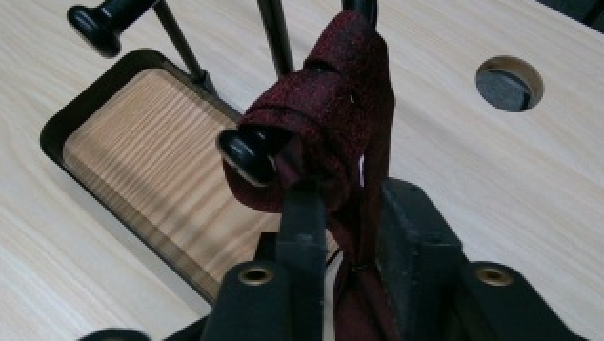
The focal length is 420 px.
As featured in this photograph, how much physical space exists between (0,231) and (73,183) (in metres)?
0.054

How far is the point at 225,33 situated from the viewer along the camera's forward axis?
333mm

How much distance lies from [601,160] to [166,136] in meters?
0.296

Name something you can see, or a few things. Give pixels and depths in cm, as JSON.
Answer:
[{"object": "knob-tipped peg", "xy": [246, 155], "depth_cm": 7.6}]

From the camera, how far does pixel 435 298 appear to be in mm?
76

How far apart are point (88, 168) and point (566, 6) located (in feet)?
4.156

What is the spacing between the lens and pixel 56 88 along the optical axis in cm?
32.0

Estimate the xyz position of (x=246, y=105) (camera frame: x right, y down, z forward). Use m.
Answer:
(-0.040, -0.047, 0.306)

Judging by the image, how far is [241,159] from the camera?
0.076m

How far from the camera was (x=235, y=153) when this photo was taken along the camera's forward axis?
7.6cm

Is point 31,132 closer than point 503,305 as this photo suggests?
No

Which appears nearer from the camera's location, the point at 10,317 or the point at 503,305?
the point at 503,305

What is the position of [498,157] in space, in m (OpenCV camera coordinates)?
(0.134, -0.009, 0.279)

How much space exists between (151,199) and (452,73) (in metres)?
0.231

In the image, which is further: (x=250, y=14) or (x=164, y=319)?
(x=250, y=14)

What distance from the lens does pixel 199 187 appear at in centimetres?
27.2

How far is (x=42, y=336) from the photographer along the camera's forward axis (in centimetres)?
24.9

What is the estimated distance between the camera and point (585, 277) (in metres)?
0.244
